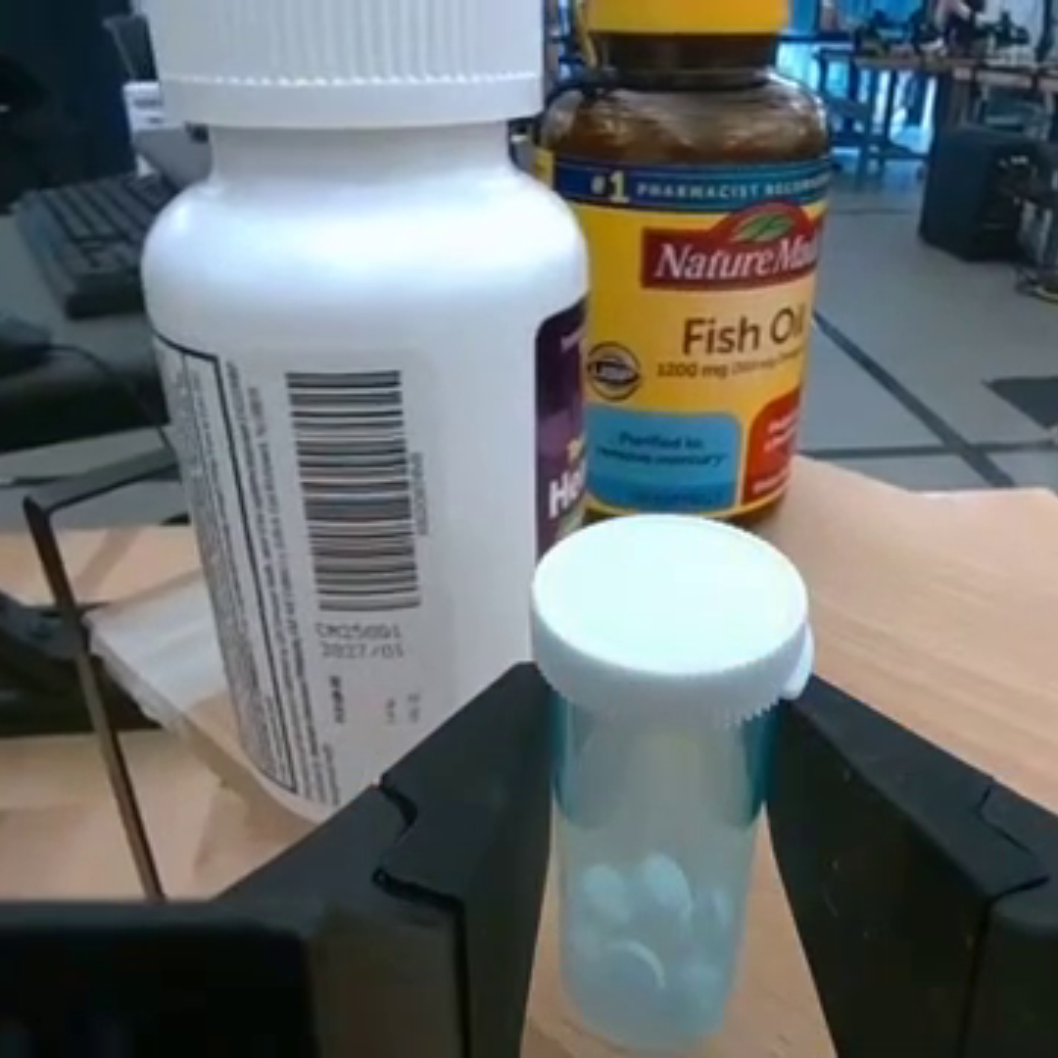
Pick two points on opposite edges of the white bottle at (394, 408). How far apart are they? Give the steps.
True size ≈ 5.9 cm
Opposite edges: (171, 408), (580, 408)
Apparent size = 580 - 171 = 409 px
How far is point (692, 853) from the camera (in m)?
0.10
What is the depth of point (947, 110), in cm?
486.1
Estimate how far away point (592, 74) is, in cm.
22.3
